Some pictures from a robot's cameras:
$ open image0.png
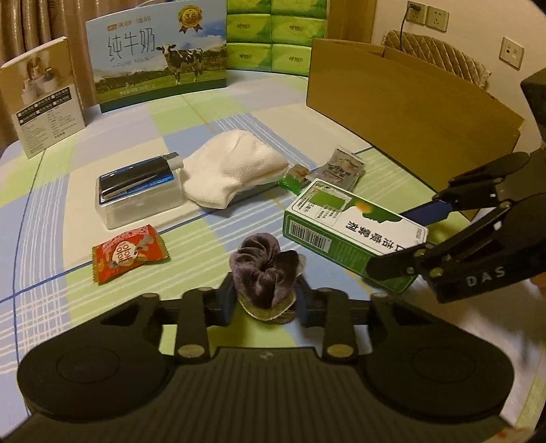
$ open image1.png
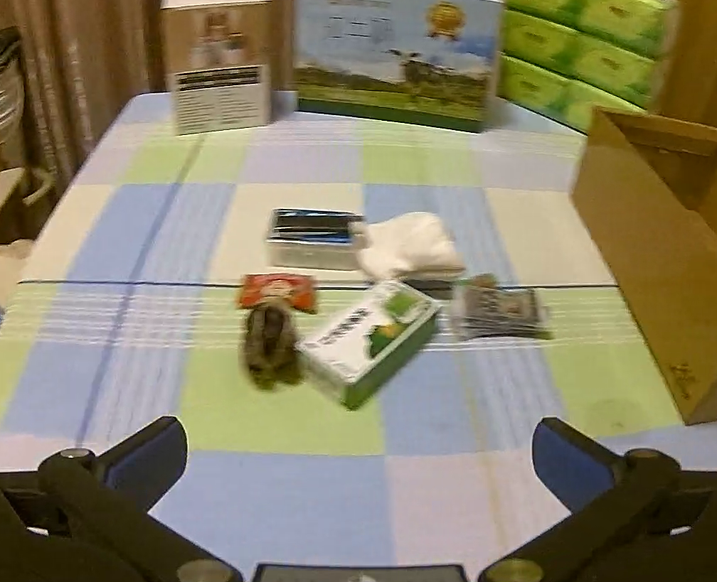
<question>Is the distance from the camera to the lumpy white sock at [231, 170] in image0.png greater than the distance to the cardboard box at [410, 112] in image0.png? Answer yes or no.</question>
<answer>no</answer>
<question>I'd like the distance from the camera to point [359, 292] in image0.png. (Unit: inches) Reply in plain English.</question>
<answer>The photo places point [359, 292] in image0.png at a depth of 7.0in.</answer>
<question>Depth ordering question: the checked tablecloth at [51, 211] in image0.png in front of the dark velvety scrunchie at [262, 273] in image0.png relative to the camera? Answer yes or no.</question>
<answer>no</answer>
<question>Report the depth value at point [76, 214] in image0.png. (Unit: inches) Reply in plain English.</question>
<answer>The estimated depth of point [76, 214] in image0.png from the camera is 8.5in.</answer>
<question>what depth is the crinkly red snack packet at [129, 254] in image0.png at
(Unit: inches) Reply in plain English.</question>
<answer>Along the camera's viewing axis, the crinkly red snack packet at [129, 254] in image0.png is 7.0in out.</answer>
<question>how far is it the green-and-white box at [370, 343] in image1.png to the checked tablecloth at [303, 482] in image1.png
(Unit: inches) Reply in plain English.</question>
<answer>The real-world distance between the green-and-white box at [370, 343] in image1.png and the checked tablecloth at [303, 482] in image1.png is approximately 4.4in.</answer>
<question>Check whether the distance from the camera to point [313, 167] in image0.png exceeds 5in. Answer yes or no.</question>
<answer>yes</answer>
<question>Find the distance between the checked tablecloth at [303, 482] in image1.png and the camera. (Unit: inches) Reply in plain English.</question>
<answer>The camera sees the checked tablecloth at [303, 482] in image1.png at a depth of 13.0in.</answer>
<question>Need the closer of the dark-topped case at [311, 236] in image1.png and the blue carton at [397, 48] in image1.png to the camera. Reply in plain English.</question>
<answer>Weighing the dark-topped case at [311, 236] in image1.png against the blue carton at [397, 48] in image1.png for camera distance, the nearer is the dark-topped case.</answer>
